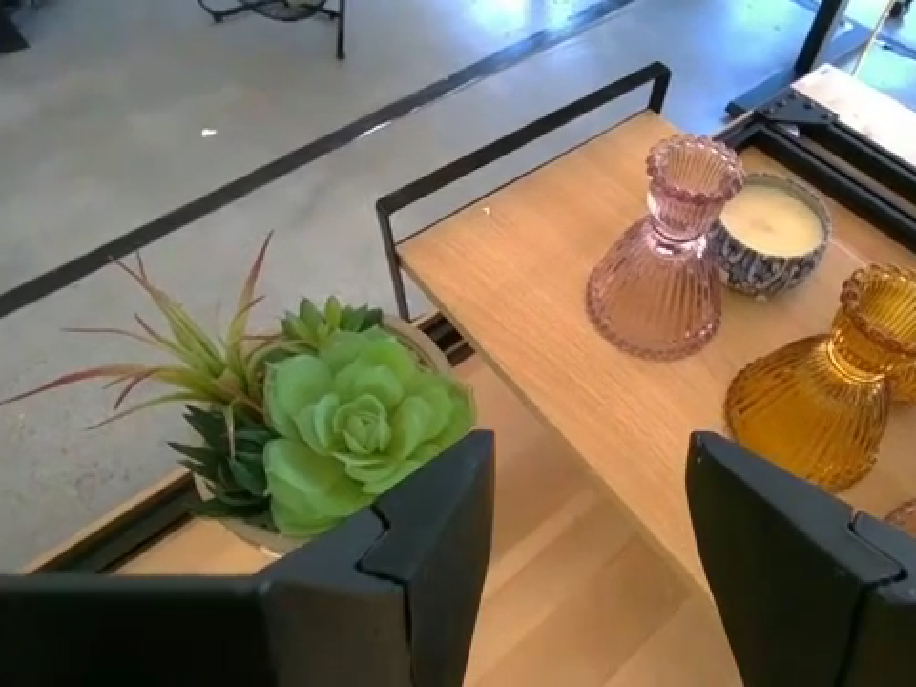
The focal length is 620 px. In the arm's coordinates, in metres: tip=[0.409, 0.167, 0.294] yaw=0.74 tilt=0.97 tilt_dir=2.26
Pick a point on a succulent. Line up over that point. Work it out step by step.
Succulent: at (329, 413)
Going straight down, the gripper lands at: (532, 634)
Offset right in the picture ≈ -0.090 m
Offset up in the picture ≈ 0.086 m
Picture right, in the arm's axes = (cos(yaw), sin(yaw)) = (cos(0.74), sin(0.74)) = (0.738, 0.674)
Picture up, in the arm's axes = (-sin(yaw), cos(yaw)) = (-0.674, 0.738)
Move = offset right × picture right + offset up × picture up = -0.090 × (0.738, 0.674) + 0.086 × (-0.674, 0.738) = (-0.124, 0.003) m
New position = tip + move = (0.409, 0.167) + (-0.124, 0.003) = (0.285, 0.170) m
Length of the move = √((-0.124)² + 0.003²) = 0.124 m
Lined up to begin with (within 0.02 m)? 0.124 ≥ 0.02, so no
